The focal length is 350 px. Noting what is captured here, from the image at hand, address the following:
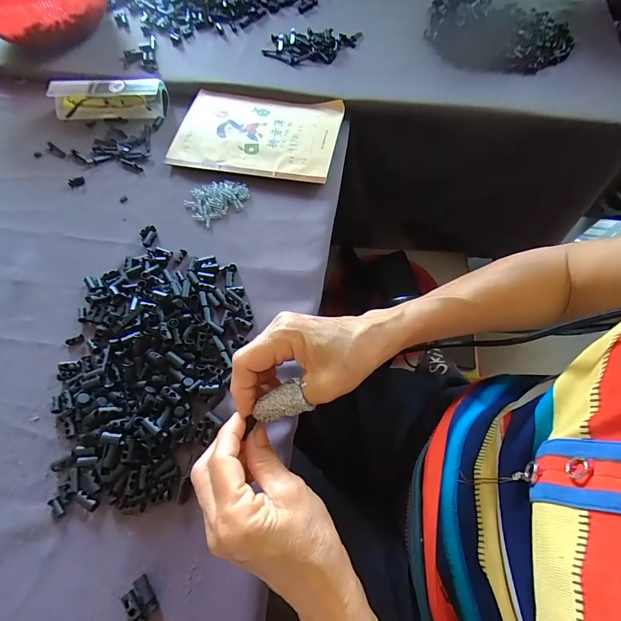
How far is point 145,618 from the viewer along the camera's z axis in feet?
0.83

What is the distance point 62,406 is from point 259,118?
409 mm

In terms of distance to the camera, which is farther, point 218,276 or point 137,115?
point 137,115

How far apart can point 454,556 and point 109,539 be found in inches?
10.55

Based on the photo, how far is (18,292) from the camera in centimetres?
38.5

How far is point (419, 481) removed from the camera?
1.115 ft

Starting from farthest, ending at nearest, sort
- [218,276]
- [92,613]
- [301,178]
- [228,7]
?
[228,7] → [301,178] → [218,276] → [92,613]

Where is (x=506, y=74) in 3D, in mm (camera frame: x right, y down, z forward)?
(280, -337, 501)

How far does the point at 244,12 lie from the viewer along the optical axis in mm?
579

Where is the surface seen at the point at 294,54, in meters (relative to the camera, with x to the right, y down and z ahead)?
(-0.024, -0.385, 0.529)

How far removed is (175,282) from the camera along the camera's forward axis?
1.205 feet

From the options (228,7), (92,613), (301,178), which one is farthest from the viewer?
(228,7)

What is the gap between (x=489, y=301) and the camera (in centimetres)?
29.7

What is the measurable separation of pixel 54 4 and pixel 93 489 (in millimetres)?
664

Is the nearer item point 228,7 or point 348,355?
point 348,355

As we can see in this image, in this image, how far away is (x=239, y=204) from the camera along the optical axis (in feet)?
1.39

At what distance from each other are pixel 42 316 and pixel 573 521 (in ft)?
1.58

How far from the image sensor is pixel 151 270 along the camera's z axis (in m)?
0.38

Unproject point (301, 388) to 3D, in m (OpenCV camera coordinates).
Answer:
(-0.006, 0.052, 0.236)

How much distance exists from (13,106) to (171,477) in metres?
0.61

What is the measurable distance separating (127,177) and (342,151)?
280 millimetres

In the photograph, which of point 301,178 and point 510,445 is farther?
point 301,178

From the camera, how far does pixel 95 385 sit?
0.31 meters
